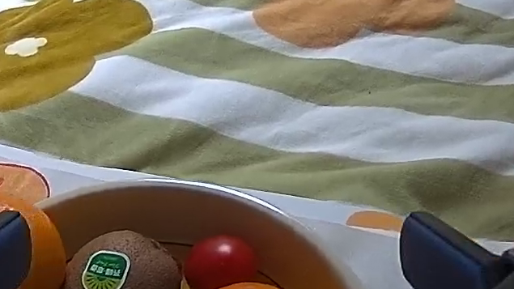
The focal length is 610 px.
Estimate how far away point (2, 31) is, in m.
0.77
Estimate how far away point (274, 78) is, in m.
0.64
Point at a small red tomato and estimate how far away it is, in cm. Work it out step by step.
Position in the image: (218, 262)
Edges: (184, 271), (254, 252)
Span in the image = √((254 - 184)² + (271 - 252)²) = 73 px
Actual span ≈ 3.1 cm
Distance from the camera = focal length × actual span / span in the image = 610 × 3.1 / 73 = 25.9 cm
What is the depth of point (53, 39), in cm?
73.0
